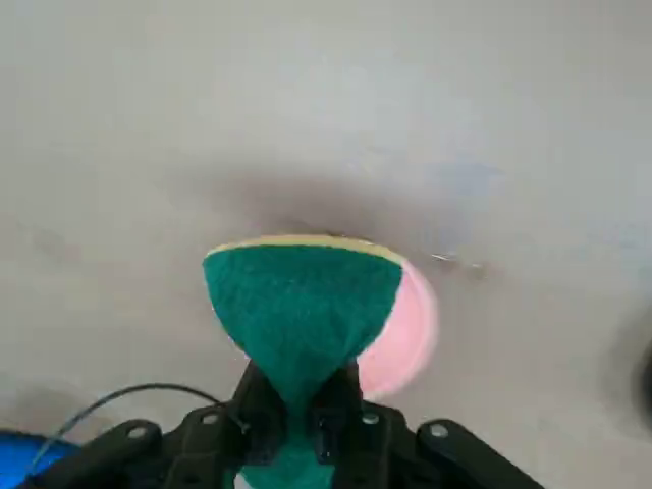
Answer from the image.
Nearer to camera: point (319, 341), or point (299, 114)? Point (319, 341).
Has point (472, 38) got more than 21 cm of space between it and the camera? Yes.
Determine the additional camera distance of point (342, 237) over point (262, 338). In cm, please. 21.8 cm.
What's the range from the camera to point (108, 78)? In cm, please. 31.3 cm.
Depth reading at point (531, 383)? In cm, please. 37.3 cm.
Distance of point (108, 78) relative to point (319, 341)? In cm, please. 30.6 cm.
